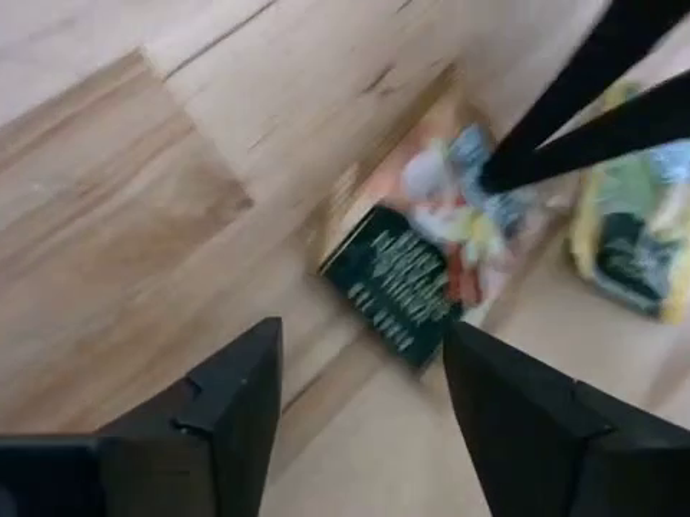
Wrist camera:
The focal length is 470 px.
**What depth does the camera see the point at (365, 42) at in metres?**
0.126m

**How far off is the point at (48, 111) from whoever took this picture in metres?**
0.094m

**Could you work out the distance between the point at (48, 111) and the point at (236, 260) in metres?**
0.050m

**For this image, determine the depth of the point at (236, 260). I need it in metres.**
0.112m

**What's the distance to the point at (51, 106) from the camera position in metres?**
0.094m

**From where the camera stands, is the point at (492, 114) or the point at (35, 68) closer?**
The point at (35, 68)

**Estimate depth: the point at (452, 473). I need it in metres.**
0.140m

